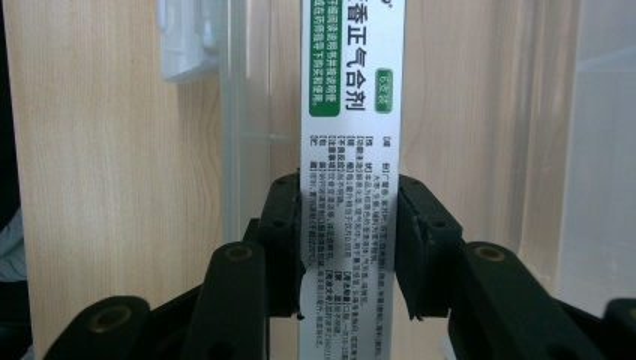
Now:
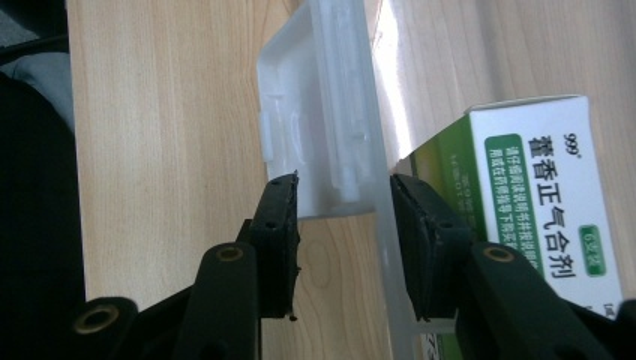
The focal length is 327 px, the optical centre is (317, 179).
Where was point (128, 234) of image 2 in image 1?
[56, 95]
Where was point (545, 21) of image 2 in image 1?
out of view
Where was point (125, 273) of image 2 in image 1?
[53, 130]
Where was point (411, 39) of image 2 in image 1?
out of view
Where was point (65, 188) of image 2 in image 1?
out of view
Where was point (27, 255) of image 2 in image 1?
out of view
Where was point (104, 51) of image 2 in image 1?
out of view
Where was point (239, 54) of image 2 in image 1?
out of view
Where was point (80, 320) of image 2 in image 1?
on the gripper
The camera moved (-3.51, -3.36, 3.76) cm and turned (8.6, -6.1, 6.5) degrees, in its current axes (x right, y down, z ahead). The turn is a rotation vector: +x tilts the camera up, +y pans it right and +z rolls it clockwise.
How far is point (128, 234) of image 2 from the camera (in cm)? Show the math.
In image 1: (56, 95)
Lens distortion: small
Without the rotation = (56, 95) rotated by (-8.6, 6.1, -6.5) degrees = (109, 175)
Disparity in y = 175 − 234 = -59 px
Pixels from centre = 175 − 179 = -4 px
Depth = (focal length × move down − pixels from centre × move ahead) ÷ disparity = (327 × (-3.36) − (-4) × 3.76) ÷ (-59) = (-1098.72 − (-15.04)) ÷ (-59) = -1083.68 ÷ (-59) = 18.4 cm
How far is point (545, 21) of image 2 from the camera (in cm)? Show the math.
In image 1: out of view, so can't triangulate
Depth by eye ≈ 17.6 cm
